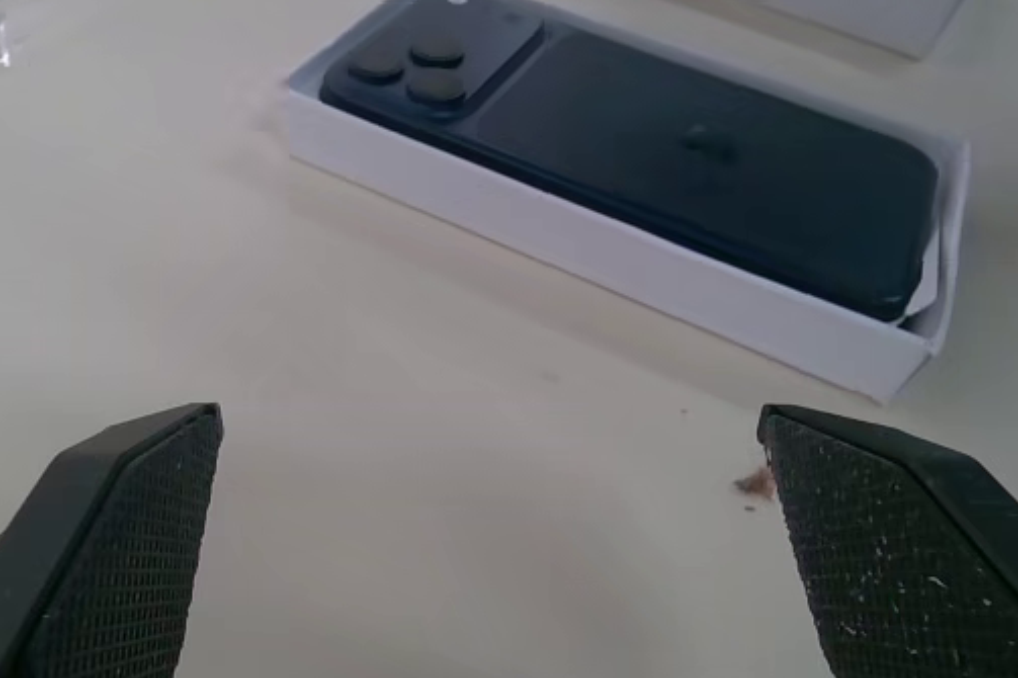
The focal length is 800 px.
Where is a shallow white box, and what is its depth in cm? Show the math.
Position in the image: (591, 241)
Endpoints: (325, 49), (954, 285)
Size in pixels = √((954 - 325)² + (285 - 49)²) = 672 px
True size ≈ 18.2 cm
Distance = focal length · true size / size in pixels = 800 · 18.2 / 672 = 21.7 cm
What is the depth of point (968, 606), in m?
0.064
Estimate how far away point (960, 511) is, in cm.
6.8
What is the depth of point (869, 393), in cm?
19.2
